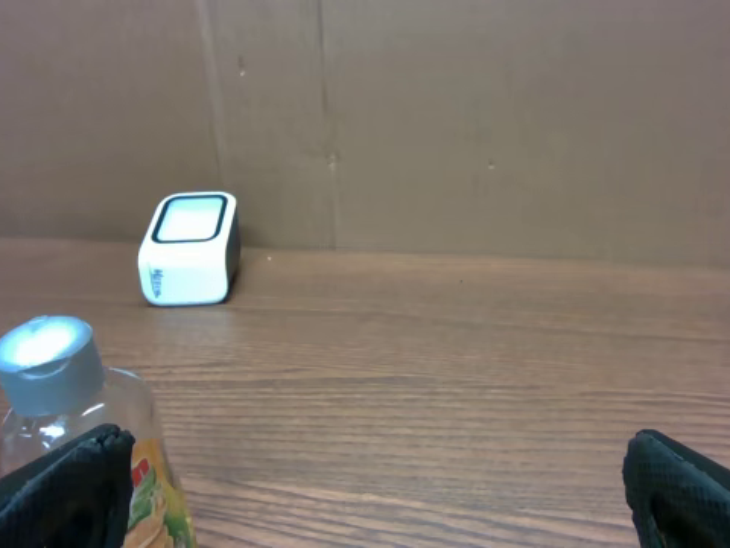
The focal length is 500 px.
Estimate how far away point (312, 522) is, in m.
0.288
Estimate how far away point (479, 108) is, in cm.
55.8
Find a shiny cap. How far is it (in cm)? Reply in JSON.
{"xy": [47, 364], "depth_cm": 17.3}
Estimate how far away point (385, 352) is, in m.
0.442
